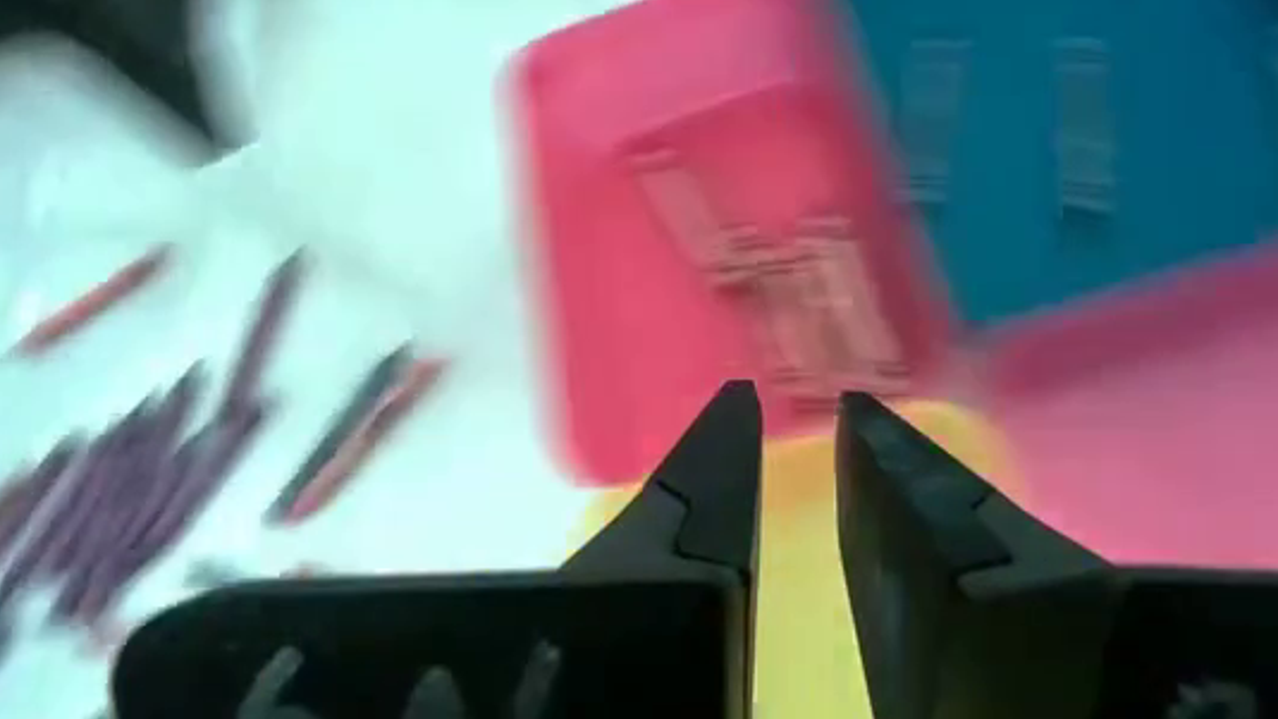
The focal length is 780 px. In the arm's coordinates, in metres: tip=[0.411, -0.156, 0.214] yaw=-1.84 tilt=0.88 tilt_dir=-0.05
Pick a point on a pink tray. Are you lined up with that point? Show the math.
Pink tray: pixel (1240, 407)
Spot straight below the gripper: (890, 597)
Gap right in the picture ≈ 0.123 m
Gap up in the picture ≈ 0.057 m
Picture right, in the arm's axes = (cos(yaw), sin(yaw)) = (cos(-1.84), sin(-1.84)) = (-0.266, -0.964)
Picture up, in the arm's axes = (-sin(yaw), cos(yaw)) = (0.964, -0.266)
Move = gap right × picture right + gap up × picture up = 0.123 × (-0.266, -0.964) + 0.057 × (0.964, -0.266) = (0.022, -0.134) m
Goal = tip + move = (0.411, -0.156) + (0.022, -0.134) = (0.433, -0.290) m
Length of the move = √(0.022² + (-0.134)²) = 0.136 m
Lined up (within 0.02 m)? 0.136 ≥ 0.02, so no
